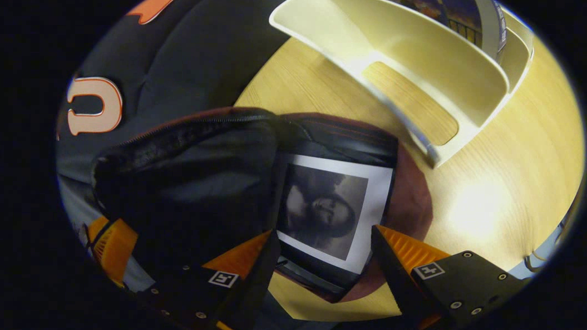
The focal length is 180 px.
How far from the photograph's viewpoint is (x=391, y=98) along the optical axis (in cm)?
21.4

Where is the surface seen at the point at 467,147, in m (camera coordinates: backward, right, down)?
(-0.142, 0.214, -0.022)

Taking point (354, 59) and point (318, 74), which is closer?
point (354, 59)

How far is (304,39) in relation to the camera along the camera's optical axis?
4.74 inches

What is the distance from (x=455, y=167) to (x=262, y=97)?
0.446 metres

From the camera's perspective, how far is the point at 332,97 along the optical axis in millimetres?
287

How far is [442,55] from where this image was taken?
14.5 cm

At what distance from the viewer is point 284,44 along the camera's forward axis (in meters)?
0.407

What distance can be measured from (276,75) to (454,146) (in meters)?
0.420

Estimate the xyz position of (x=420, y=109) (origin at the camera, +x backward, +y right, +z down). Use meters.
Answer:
(-0.187, 0.171, -0.086)

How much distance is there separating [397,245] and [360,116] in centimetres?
21.7

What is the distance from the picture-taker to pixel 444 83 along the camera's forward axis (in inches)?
6.10

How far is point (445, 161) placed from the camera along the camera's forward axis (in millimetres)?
165

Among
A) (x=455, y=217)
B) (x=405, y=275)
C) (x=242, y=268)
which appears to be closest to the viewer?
(x=405, y=275)

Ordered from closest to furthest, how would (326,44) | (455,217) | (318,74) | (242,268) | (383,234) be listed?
(242,268) < (383,234) < (455,217) < (326,44) < (318,74)

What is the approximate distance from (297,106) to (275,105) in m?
0.075

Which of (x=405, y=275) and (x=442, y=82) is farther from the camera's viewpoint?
(x=442, y=82)

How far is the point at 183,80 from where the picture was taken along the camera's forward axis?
1.105 ft

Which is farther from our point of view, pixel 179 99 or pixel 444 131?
pixel 179 99

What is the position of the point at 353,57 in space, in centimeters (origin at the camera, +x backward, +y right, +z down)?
(-22.0, 8.8, -19.2)

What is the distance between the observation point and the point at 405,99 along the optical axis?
0.659 feet

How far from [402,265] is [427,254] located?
0.020 meters

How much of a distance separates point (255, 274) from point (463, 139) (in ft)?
0.870
